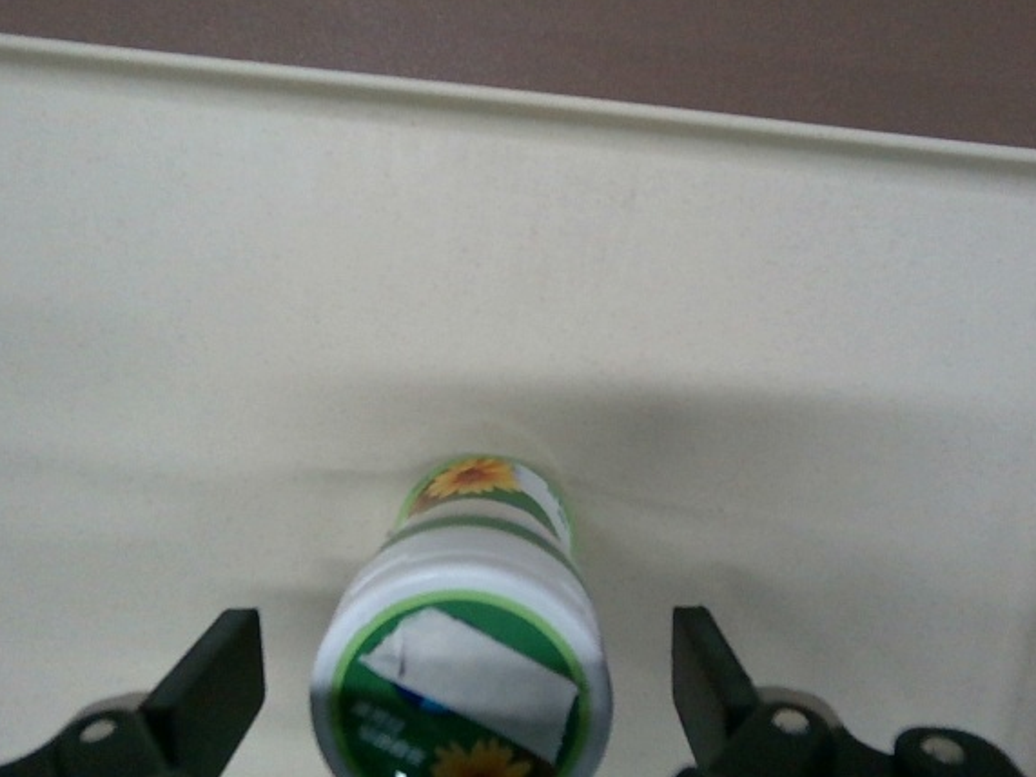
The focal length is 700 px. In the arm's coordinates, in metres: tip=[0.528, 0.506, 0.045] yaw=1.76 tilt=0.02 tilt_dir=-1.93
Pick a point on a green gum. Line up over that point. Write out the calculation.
Green gum: at (465, 674)
Going straight down, the gripper lands at: (470, 613)
Error right in the image: about 0.002 m
Error up in the image: about 0.006 m (measured in the arm's xy plane; from this camera angle, the point appears below the landing spot)
Image right, in the arm's axes = (cos(yaw), sin(yaw)) = (cos(1.76), sin(1.76)) = (-0.188, 0.982)
Image up, in the arm's axes = (-sin(yaw), cos(yaw)) = (-0.982, -0.188)
Move = error right * image right + error up * image up = 0.002 * (-0.188, 0.982) + 0.006 * (-0.982, -0.188) = (-0.006, 0.001) m
Goal = tip + move = (0.528, 0.506) + (-0.006, 0.001) = (0.522, 0.507) m
Length of the move = sqrt((-0.006)^2 + 0.001^2) = 0.006 m
Lined up already (within 0.02 m)? 0.006 < 0.02, so yes
